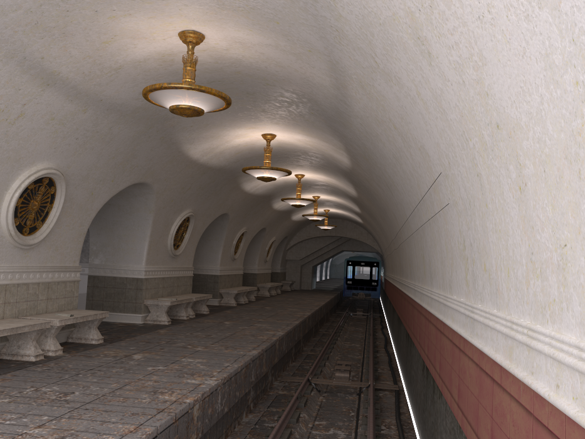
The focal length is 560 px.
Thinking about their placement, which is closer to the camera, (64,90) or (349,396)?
(64,90)

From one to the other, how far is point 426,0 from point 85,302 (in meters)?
11.1

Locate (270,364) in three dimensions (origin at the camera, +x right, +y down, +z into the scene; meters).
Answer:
(-0.40, 2.63, 10.04)

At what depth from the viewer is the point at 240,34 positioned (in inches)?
245

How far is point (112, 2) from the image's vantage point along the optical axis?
5.60m

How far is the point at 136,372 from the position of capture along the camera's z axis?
6865 millimetres

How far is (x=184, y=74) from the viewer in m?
6.37

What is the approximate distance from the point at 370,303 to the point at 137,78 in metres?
31.6

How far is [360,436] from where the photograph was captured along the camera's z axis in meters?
7.83

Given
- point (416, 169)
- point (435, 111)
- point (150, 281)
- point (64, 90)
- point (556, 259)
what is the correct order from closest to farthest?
point (556, 259)
point (435, 111)
point (416, 169)
point (64, 90)
point (150, 281)

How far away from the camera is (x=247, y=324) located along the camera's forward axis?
503 inches

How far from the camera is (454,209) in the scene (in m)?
4.20

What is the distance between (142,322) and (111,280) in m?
1.15

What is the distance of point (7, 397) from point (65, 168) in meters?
3.72

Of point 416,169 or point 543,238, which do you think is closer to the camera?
point 543,238

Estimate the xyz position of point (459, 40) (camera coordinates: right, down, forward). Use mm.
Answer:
(785, -839, 2613)

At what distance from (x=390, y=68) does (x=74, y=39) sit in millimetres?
3680

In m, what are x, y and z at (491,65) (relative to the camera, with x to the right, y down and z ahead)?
(0.84, -0.65, 2.34)

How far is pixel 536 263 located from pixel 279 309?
50.7 feet

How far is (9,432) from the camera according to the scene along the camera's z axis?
4380 millimetres

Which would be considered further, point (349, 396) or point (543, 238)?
point (349, 396)

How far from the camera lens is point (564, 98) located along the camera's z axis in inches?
68.2

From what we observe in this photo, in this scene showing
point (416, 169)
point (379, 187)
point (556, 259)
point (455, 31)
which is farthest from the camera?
point (379, 187)
